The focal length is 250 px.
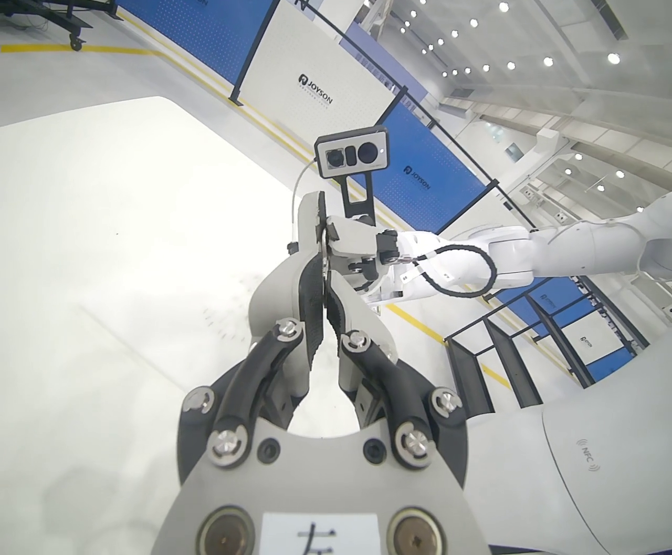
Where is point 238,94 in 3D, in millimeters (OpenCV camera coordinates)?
(-953, -1963, 2607)

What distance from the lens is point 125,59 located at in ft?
5.95

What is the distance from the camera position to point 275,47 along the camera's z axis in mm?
2320

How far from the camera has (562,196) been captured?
4.72 metres

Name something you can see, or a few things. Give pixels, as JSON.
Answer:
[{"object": "key", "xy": [326, 250]}]

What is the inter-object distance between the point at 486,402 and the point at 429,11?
6784 mm

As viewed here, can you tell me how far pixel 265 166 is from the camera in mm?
2244

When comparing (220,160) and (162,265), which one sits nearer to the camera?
(162,265)

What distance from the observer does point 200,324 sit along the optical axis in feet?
0.95

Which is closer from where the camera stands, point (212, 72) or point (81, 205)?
point (81, 205)

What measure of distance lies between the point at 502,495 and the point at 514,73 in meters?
7.14

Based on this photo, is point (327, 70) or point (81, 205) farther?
point (327, 70)

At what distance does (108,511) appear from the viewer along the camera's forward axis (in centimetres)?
16.0

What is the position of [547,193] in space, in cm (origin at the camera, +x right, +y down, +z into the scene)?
(450.6, -171.9, 487.3)

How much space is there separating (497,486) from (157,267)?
0.53m

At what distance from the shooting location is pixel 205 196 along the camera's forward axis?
427 mm

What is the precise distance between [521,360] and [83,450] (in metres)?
2.47

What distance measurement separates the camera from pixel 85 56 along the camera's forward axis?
1.52 meters
